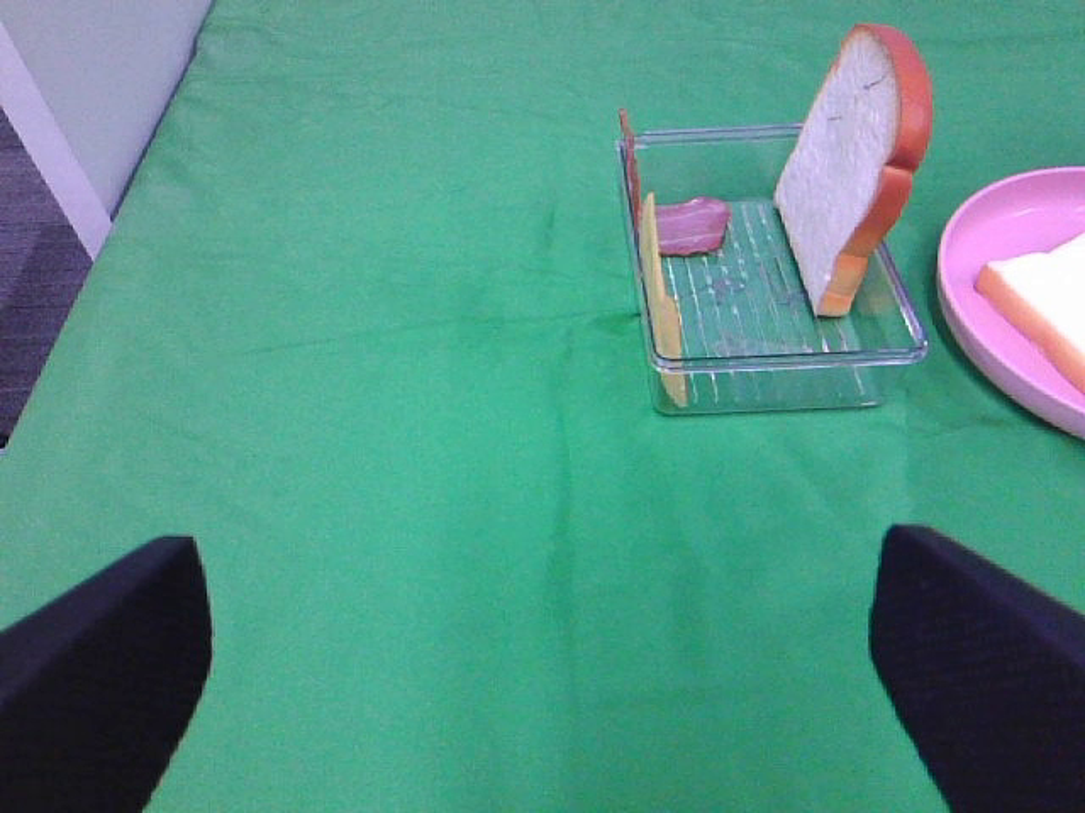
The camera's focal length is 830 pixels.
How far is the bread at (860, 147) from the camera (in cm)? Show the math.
Physical size ≈ 13.5 cm
Edge pixels: (803, 280), (908, 39)
Apparent size = √((908 − 803)² + (280 − 39)²) = 263 px
Distance from the camera = focal length × physical size ÷ apparent size = 830 × 13.5 ÷ 263 = 42.6 cm
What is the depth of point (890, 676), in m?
0.12
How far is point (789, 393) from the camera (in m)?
0.43
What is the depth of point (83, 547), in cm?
39.9
